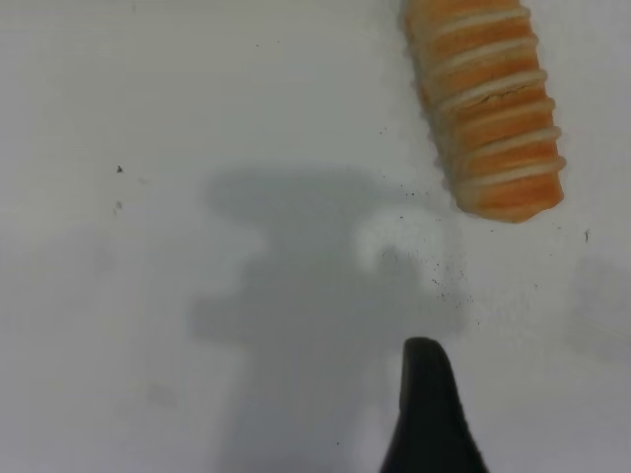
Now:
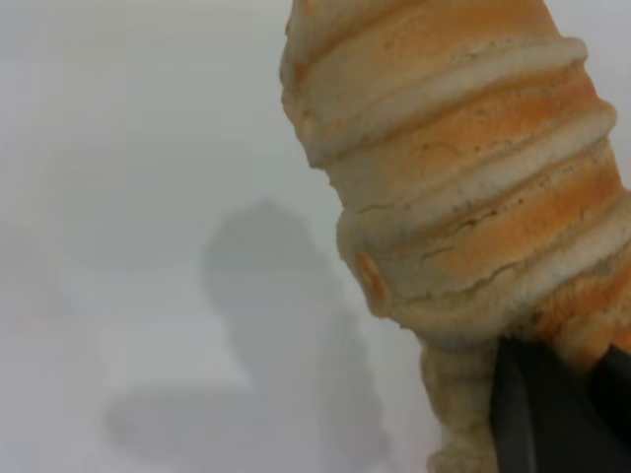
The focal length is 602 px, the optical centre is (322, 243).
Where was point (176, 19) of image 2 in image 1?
out of view
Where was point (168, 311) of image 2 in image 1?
out of view
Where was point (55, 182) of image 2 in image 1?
out of view
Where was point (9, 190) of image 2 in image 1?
out of view
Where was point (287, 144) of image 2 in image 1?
out of view
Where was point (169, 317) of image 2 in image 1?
out of view
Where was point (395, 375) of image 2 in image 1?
[607, 31]
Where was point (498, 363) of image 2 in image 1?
on the gripper
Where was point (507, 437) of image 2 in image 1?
on the gripper
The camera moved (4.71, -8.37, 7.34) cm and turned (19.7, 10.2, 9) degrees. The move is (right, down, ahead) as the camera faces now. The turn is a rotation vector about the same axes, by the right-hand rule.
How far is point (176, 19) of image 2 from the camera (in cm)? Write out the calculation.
Same point in image 1: out of view, so can't triangulate
Estimated depth ≈ 37.0 cm
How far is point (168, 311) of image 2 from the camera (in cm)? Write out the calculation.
Same point in image 1: out of view, so can't triangulate
Estimated depth ≈ 31.5 cm
